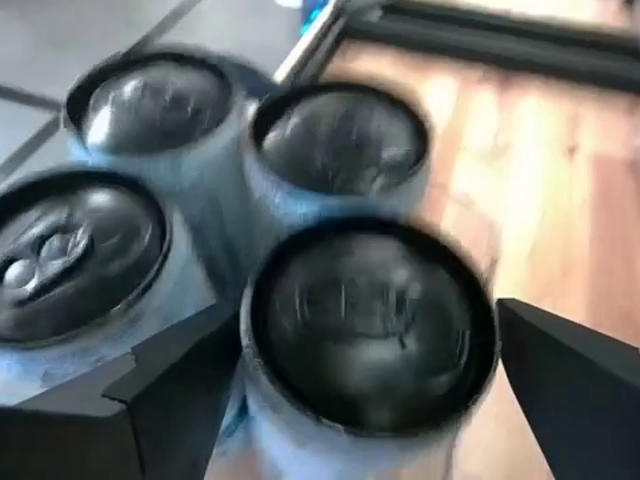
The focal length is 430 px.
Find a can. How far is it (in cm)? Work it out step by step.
Pixel: (370, 331)
Edge pixels: (243, 347), (498, 347)
Span in pixels = 498 − 243 = 255 px
True span ≈ 5.3 cm
Depth = focal length × true span ÷ span in pixels = 430 × 5.3 ÷ 255 = 8.9 cm
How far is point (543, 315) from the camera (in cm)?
9.3
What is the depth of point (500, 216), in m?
0.31
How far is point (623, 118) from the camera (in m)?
0.37
